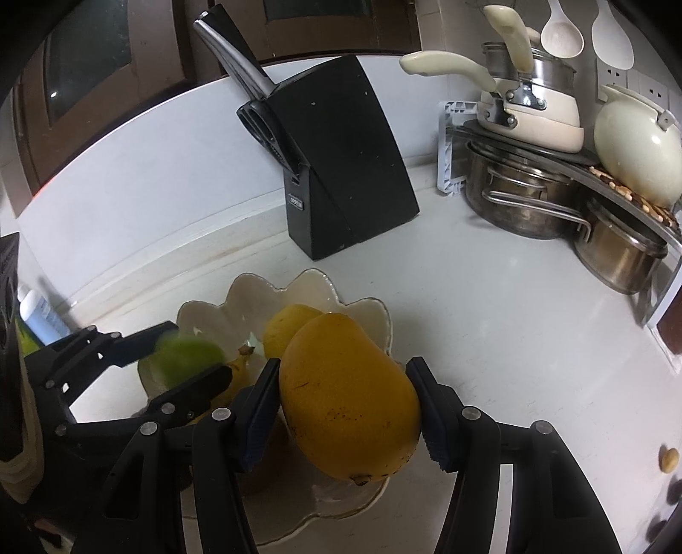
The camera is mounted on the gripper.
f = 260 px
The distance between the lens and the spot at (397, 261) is 0.303 m.
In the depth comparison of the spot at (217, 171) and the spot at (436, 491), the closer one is the spot at (436, 491).
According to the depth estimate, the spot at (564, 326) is 0.199 m from the camera.
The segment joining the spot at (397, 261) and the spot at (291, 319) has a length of 0.175 m.
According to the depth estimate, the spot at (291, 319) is 0.167 m from the camera.
